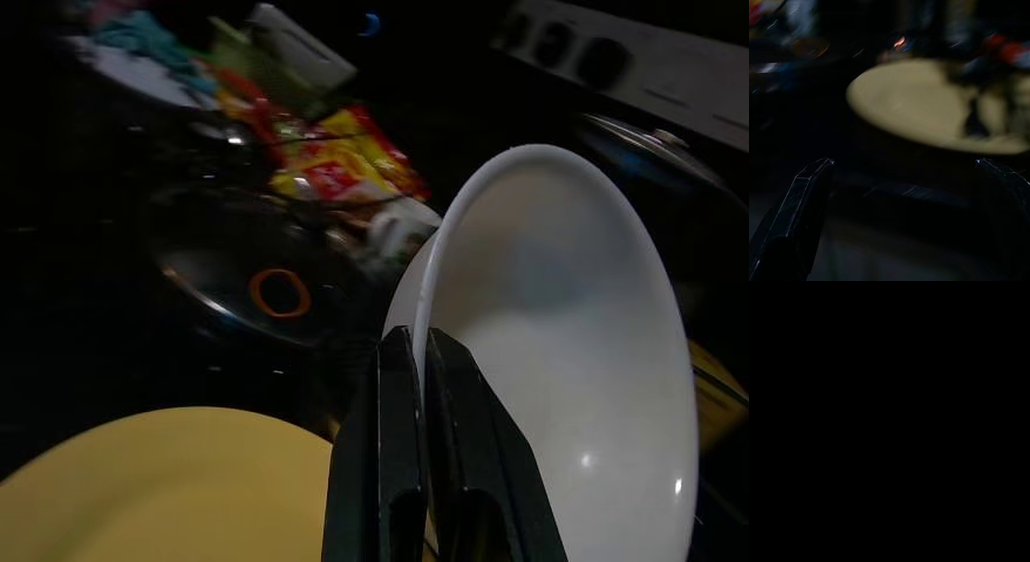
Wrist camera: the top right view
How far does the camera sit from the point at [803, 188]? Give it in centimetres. about 8 centimetres
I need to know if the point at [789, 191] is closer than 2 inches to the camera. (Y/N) N
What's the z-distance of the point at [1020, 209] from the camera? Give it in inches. about 3 inches
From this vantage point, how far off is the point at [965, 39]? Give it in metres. about 0.43 metres
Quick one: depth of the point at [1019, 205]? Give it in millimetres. about 73 millimetres
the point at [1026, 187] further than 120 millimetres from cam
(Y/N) N
